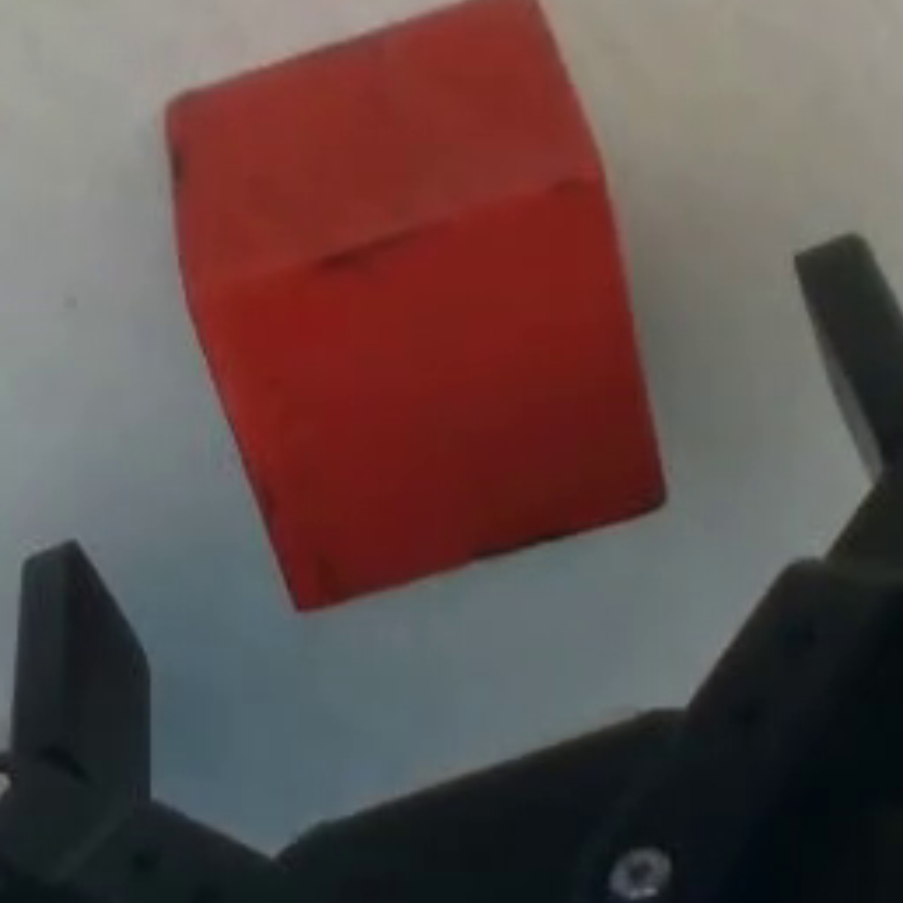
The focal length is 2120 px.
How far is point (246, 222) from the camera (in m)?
0.249
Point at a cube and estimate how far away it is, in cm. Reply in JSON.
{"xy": [414, 253], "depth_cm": 24.0}
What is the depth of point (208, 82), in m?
0.277
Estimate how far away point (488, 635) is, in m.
0.341
